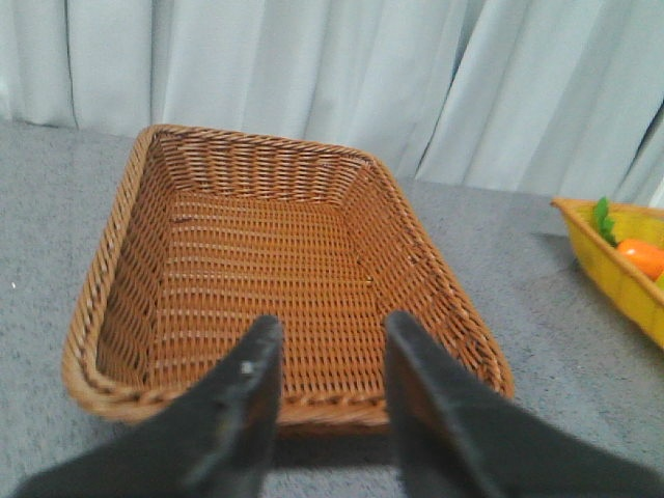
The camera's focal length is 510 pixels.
Relative to the gripper, the brown basket at [233, 227] is on the left.
Moving straight along its axis, the tool tip reaches the level of the brown basket at [233, 227] after 336 mm.
